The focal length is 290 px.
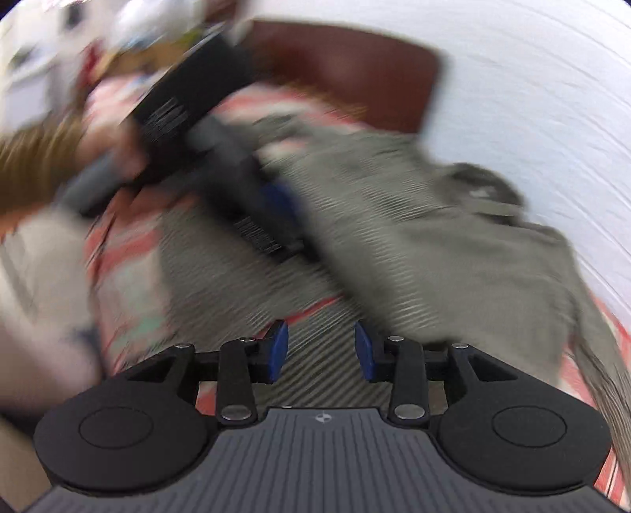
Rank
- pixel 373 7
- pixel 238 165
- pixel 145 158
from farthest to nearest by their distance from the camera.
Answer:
pixel 373 7, pixel 238 165, pixel 145 158

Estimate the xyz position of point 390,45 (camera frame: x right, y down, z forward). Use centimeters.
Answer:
(15.4, -48.1, 53.1)

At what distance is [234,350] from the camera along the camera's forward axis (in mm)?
91

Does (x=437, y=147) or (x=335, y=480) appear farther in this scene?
(x=437, y=147)

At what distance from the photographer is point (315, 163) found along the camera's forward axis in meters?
0.393

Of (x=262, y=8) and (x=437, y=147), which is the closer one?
(x=437, y=147)

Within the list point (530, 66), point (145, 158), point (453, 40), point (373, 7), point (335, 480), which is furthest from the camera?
point (373, 7)

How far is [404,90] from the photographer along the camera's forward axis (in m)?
0.561

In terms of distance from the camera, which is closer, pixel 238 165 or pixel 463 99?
pixel 238 165

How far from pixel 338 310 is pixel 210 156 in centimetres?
16.1

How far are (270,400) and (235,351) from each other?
0.398 ft

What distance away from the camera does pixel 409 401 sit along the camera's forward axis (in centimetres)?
6.2

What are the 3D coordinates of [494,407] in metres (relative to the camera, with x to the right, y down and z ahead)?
(0.039, 0.034, 0.052)

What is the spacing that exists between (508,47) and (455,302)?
49.0cm

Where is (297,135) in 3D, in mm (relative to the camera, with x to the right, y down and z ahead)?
(-47, -233, 529)

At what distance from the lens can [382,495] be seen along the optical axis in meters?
0.035

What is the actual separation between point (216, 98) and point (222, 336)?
17.1 cm

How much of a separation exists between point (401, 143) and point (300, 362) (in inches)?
18.05

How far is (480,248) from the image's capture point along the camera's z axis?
0.353 meters

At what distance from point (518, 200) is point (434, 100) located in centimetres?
27.6

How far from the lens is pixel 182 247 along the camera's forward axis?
27.7 cm

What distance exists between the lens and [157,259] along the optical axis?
0.866 ft

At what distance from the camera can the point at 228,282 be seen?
0.841 ft
